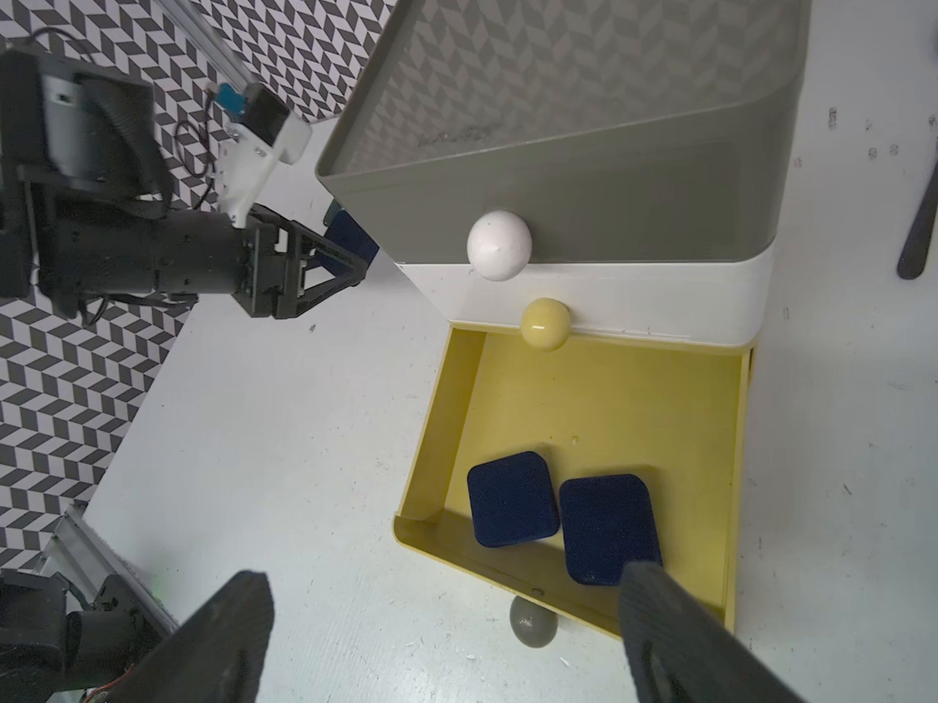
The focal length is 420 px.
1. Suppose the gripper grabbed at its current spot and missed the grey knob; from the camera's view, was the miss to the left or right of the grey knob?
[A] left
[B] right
[A]
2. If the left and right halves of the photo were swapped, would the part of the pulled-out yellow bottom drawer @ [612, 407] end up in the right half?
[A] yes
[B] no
[B]
